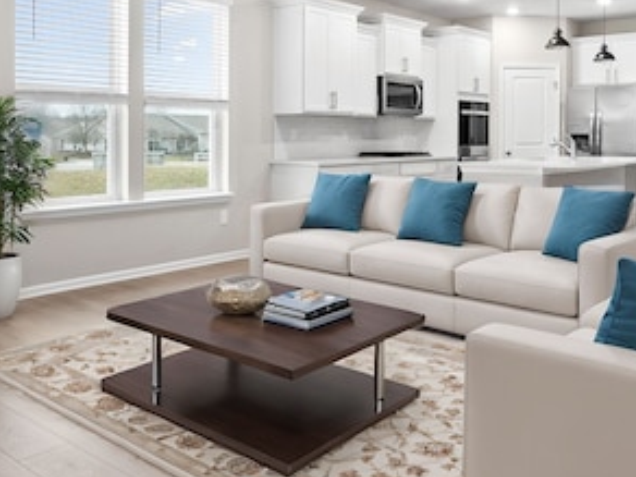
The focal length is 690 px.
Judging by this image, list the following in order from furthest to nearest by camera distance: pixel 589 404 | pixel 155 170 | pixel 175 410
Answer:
pixel 155 170 → pixel 175 410 → pixel 589 404

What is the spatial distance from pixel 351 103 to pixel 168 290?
278cm

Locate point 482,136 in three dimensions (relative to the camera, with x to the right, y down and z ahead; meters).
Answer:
(2.04, -1.28, 8.45)

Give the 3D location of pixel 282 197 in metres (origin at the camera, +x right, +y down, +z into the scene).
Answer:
(-0.33, -0.40, 6.40)

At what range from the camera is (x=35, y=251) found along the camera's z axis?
480 cm

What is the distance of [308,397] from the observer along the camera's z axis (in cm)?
291

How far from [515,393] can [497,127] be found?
7.24 m

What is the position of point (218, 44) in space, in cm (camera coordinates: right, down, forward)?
(-85, -168, 584)

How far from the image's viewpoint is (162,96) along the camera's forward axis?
544 centimetres

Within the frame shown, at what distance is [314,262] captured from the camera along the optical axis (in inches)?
169

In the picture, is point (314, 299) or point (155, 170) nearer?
point (314, 299)

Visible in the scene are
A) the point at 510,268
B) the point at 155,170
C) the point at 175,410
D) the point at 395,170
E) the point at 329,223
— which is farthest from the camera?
the point at 395,170

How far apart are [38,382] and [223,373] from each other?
2.72ft

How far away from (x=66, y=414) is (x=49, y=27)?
3.01m

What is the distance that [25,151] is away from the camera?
4.18 meters

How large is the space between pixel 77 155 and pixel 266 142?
1.86 metres

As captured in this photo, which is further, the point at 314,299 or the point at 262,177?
the point at 262,177

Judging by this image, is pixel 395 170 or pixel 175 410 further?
pixel 395 170

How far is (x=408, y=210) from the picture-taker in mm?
4312

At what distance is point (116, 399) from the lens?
298 centimetres

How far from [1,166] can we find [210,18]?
7.90 ft

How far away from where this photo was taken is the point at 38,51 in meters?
4.70

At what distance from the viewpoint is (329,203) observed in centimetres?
466
